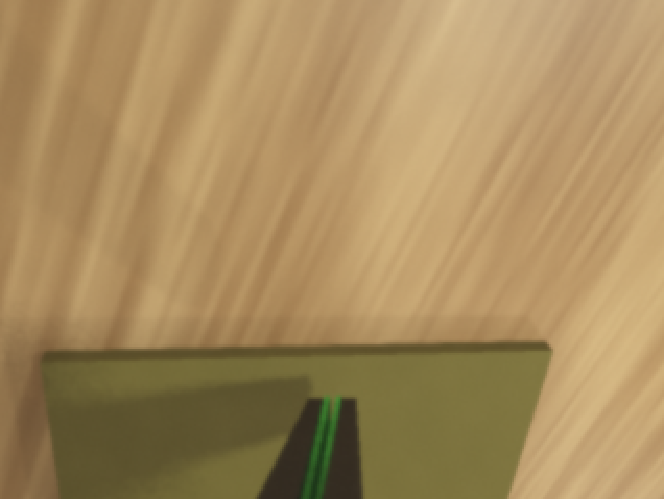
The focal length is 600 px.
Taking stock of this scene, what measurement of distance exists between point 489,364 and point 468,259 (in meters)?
0.022

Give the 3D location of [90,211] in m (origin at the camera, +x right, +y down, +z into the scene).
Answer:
(-0.035, -0.005, 0.094)

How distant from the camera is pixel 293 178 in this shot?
0.319 feet

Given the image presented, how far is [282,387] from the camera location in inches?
4.25

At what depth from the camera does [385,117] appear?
0.316ft

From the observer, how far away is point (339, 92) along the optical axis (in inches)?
3.68

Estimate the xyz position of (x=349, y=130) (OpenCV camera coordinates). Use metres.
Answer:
(0.003, -0.018, 0.096)

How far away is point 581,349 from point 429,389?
0.036 m

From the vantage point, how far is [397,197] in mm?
102

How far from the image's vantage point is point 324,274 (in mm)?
105

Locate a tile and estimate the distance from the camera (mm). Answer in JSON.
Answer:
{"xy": [211, 445], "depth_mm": 110}

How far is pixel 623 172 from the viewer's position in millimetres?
108

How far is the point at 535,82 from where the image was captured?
9.8cm
